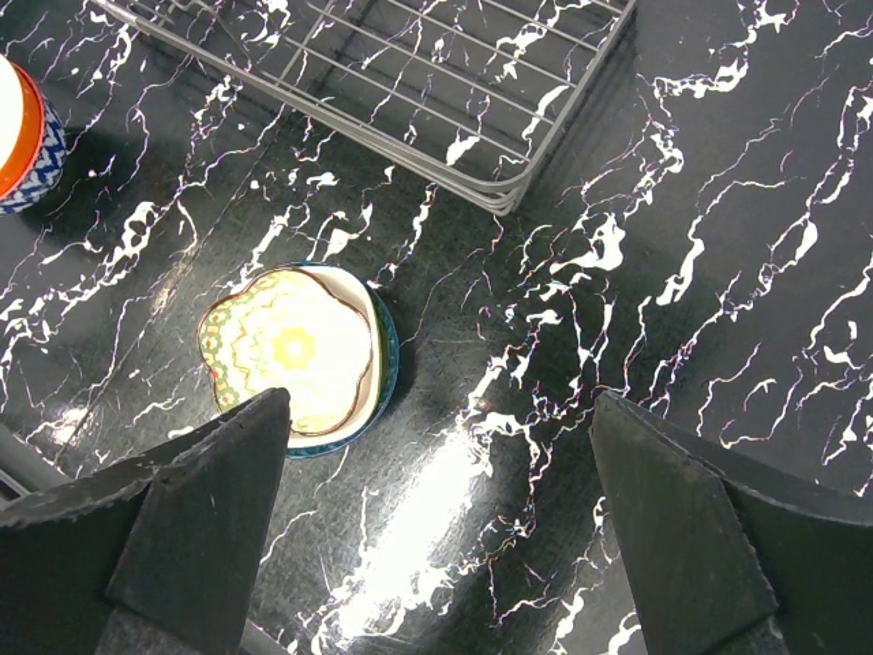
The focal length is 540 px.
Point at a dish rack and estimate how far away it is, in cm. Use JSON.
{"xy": [461, 89], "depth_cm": 39.0}
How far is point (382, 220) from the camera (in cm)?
38.5
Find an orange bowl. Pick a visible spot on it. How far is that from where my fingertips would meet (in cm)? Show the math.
Where the fingertips would meet: pixel (435, 403), depth ≈ 14.9 cm
Orange bowl: pixel (25, 150), depth ≈ 35.2 cm
Ahead = object depth - fingertip depth = 35.2 - 14.9 = 20.3 cm
Right of the fingertips ≈ -27.5 cm
Down from the fingertips ≈ -14.1 cm
Straight-line distance = sqrt(ahead^2 + right^2 + down^2) = sqrt(20.3^2 + (-27.5)^2 + (-14.1)^2) = 37.0 cm
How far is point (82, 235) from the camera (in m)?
0.411
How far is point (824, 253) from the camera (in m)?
0.349
